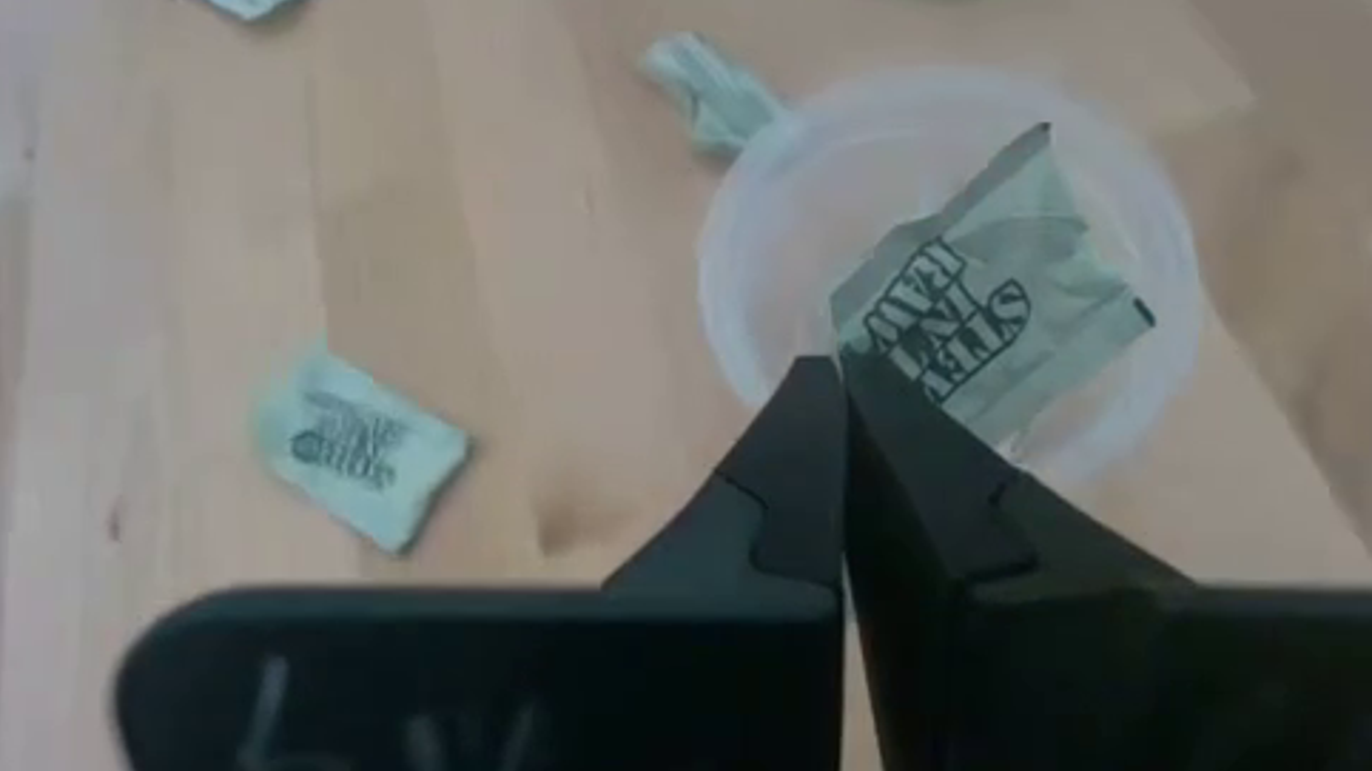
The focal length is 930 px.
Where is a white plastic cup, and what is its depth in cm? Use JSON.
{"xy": [866, 157], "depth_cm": 23.7}
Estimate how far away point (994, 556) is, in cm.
6.3
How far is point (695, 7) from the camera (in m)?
0.318
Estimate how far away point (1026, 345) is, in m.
0.120
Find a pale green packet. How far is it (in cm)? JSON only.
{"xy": [986, 300], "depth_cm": 12.1}
